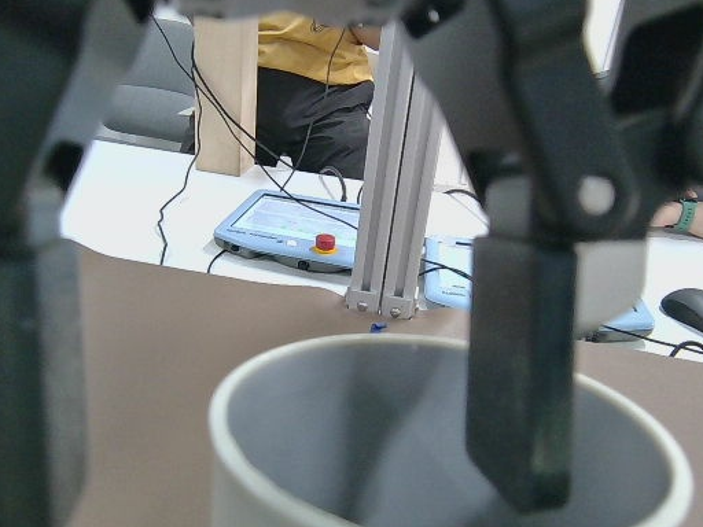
point <0, 368> camera range (cm) = 8
range to point <36, 468> (cm) = 8
more distant: point <312, 117> or point <396, 117> = point <312, 117>
point <65, 115> distance from point <36, 468> (cm) = 4
point <225, 352> distance from lens (cm) = 54
